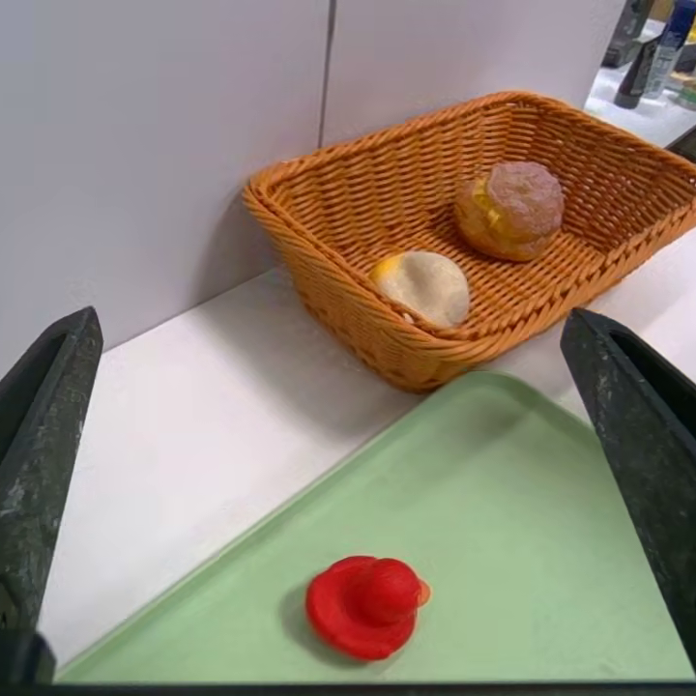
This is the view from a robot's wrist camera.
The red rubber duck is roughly 5.0 cm across.
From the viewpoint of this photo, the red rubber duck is 27.3 cm away.
